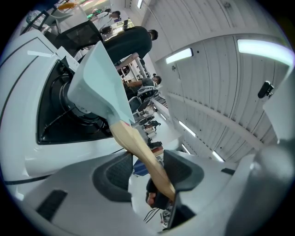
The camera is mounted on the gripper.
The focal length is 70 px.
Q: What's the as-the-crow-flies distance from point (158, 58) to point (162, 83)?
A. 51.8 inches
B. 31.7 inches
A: A
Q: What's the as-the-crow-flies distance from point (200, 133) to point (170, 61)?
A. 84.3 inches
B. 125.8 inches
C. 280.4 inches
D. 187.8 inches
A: B
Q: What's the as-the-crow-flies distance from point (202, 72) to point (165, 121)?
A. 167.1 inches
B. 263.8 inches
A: A
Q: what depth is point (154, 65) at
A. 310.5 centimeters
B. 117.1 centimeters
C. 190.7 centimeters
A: A
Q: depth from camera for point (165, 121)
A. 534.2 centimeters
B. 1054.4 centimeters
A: A
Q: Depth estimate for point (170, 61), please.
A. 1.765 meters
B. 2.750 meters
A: A
